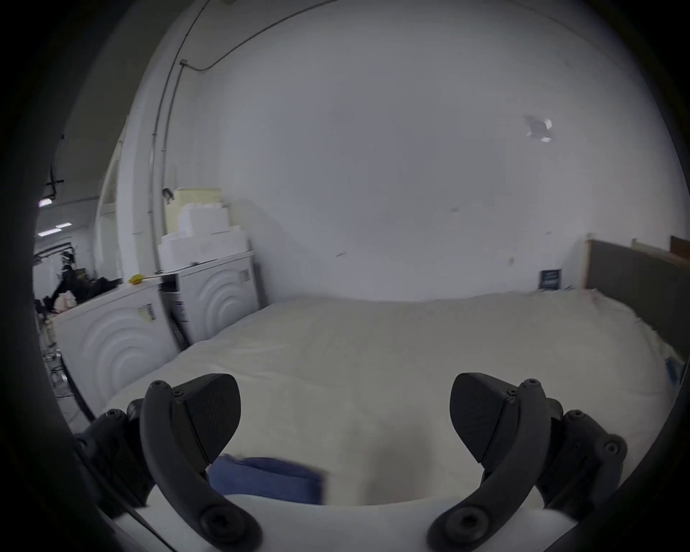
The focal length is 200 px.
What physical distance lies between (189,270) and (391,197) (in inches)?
43.22

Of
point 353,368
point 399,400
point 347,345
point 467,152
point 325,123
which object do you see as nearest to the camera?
point 399,400

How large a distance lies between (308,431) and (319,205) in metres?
1.104

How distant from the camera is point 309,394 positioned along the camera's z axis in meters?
0.463

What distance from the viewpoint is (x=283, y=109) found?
41.61 inches

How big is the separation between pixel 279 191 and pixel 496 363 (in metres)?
1.409

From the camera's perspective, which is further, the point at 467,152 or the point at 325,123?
the point at 325,123

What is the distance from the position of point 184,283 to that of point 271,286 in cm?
67.9

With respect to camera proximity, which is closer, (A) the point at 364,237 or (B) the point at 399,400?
(B) the point at 399,400

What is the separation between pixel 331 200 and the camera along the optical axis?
112.3 centimetres

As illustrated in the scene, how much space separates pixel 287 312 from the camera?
3.409 ft

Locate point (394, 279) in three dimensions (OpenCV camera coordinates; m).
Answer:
(0.273, 0.016, 1.115)

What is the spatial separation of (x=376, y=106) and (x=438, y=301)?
114.4cm

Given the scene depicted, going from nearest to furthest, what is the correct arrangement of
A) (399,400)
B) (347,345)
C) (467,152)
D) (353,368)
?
(399,400)
(353,368)
(347,345)
(467,152)

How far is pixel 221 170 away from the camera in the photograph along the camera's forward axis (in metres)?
1.341

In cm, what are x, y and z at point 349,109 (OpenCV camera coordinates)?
(2.6, -99.2, 93.8)

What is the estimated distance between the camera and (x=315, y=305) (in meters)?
1.118

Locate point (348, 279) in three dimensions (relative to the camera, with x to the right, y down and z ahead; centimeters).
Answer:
(1.9, 1.3, 120.4)

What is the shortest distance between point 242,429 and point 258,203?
133.8 centimetres

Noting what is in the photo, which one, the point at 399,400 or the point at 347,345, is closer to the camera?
the point at 399,400

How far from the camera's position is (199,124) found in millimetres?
1310

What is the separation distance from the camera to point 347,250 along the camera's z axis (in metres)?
1.165

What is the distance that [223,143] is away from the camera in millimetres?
1272
